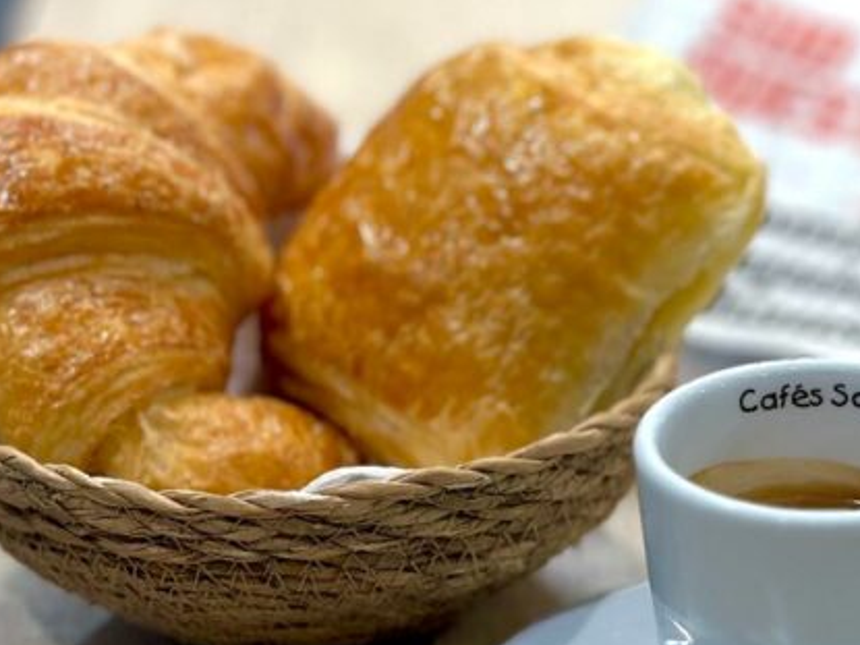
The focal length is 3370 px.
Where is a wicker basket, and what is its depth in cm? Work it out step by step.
Pixel: (303, 534)
Opposite edges: (11, 552), (626, 490)
Span in pixels = sqrt((626 - 11)^2 + (552 - 490)^2) = 618 px
Physical span: about 12.5 cm
Depth = focal length * physical span / span in pixels = 3370 * 12.5 / 618 = 68.2 cm
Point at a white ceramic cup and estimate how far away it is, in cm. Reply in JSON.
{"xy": [854, 594], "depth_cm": 62.3}
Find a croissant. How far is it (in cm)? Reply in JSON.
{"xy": [100, 254], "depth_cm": 69.9}
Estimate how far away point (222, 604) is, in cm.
67.9
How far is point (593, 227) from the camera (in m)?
0.711
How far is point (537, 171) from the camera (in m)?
0.714
